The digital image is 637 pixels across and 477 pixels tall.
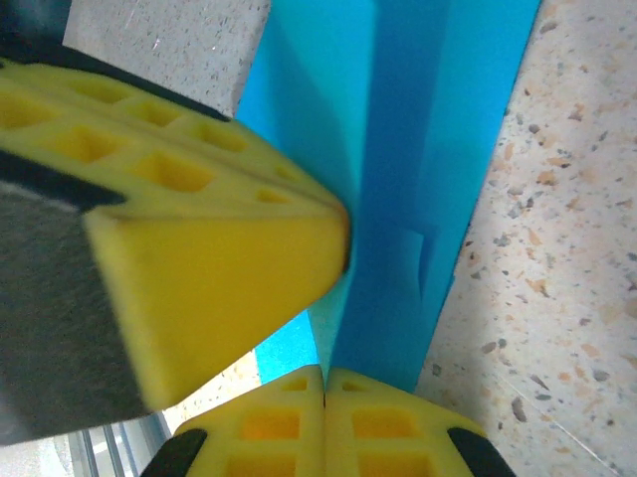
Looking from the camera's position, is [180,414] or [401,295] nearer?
[401,295]

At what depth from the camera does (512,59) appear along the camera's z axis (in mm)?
77

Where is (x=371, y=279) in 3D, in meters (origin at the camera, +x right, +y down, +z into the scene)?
(0.011, 0.008, 0.086)

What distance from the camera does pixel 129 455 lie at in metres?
0.186

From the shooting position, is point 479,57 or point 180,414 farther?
point 180,414

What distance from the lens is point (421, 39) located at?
8.2 cm

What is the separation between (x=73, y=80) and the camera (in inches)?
2.81

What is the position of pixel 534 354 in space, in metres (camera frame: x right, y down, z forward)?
(0.039, 0.020, 0.070)

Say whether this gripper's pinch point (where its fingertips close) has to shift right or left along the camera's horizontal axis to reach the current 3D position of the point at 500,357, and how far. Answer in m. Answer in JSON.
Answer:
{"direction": "right", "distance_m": 0.033}

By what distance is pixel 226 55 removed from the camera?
0.545 feet

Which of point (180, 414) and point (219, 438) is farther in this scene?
point (180, 414)

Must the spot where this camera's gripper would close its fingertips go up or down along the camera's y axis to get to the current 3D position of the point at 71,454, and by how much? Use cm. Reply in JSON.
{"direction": "down", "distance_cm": 9.8}

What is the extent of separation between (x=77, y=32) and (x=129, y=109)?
17.70 inches

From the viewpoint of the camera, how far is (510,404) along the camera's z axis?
0.235 feet

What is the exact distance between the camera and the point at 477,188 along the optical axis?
0.262 ft

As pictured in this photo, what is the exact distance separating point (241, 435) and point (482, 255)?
0.057 m

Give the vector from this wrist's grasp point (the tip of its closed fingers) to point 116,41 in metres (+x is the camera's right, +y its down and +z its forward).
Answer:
(-0.155, -0.187, 0.199)

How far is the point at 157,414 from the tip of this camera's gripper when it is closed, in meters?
0.130

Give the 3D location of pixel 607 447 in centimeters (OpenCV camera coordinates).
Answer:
(4.5, 3.3, 6.1)

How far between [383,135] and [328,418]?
5.7 centimetres

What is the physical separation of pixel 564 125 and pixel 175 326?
0.074 meters

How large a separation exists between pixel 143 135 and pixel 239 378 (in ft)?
0.308

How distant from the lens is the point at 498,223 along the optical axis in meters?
0.077

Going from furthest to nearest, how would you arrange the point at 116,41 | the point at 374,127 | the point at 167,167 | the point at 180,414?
the point at 116,41 → the point at 180,414 → the point at 374,127 → the point at 167,167

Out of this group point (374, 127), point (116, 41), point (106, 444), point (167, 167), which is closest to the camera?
point (167, 167)

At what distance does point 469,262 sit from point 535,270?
0.042 ft

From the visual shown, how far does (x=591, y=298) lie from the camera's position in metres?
0.065
